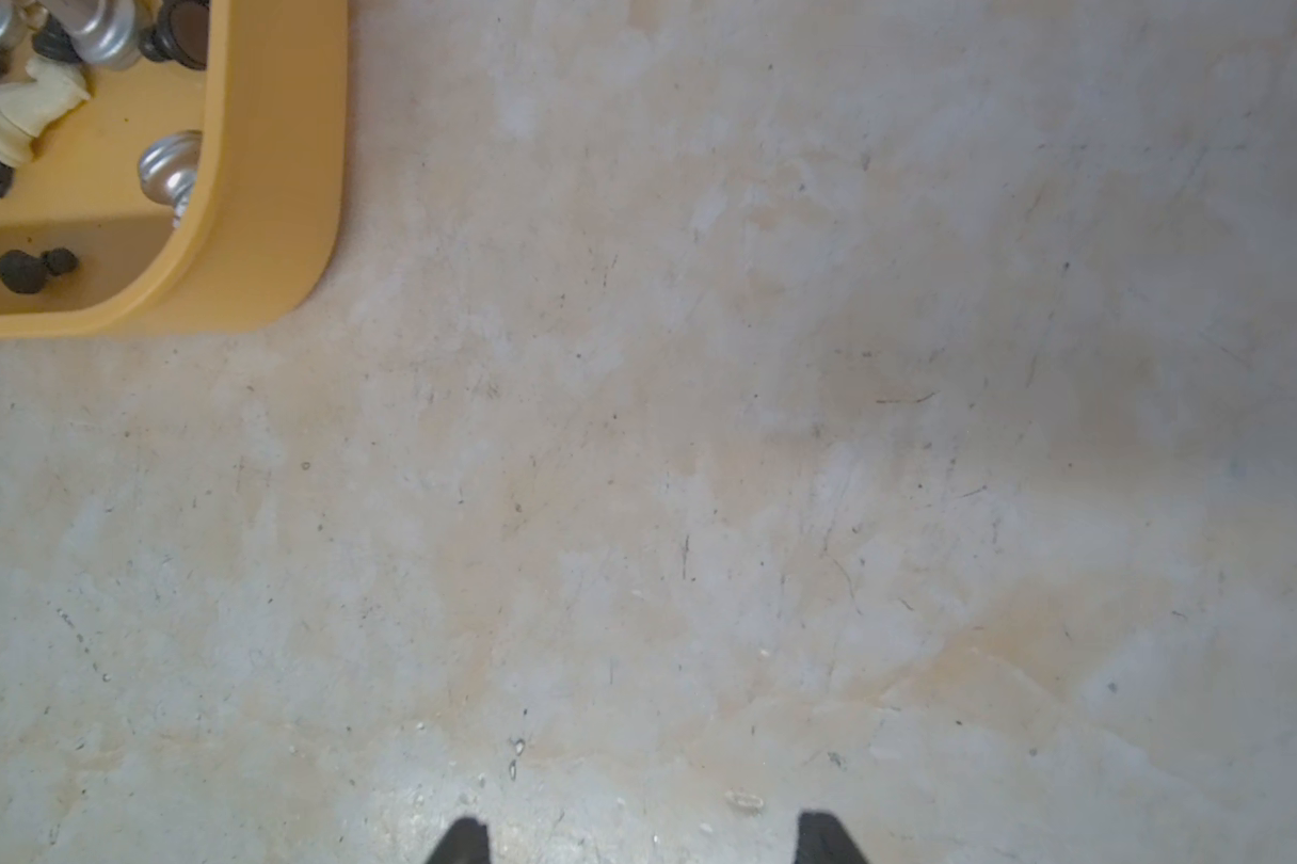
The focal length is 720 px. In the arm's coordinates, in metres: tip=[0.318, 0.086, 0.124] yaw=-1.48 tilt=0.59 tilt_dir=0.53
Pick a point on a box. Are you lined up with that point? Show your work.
Box: at (282, 107)
Where the gripper would land: (761, 630)
Gap right in the picture ≈ -0.131 m
Gap up in the picture ≈ 0.138 m
Picture right, in the arm's axes = (cos(yaw), sin(yaw)) = (cos(-1.48), sin(-1.48)) = (0.091, -0.996)
Picture up, in the arm's axes = (-sin(yaw), cos(yaw)) = (0.996, 0.091)
Move = gap right × picture right + gap up × picture up = -0.131 × (0.091, -0.996) + 0.138 × (0.996, 0.091) = (0.126, 0.143) m
Goal = tip + move = (0.318, 0.086) + (0.126, 0.143) = (0.444, 0.229) m
Distance to move = √(0.126² + 0.143²) = 0.191 m
Lined up (within 0.02 m)? 0.191 ≥ 0.02, so no
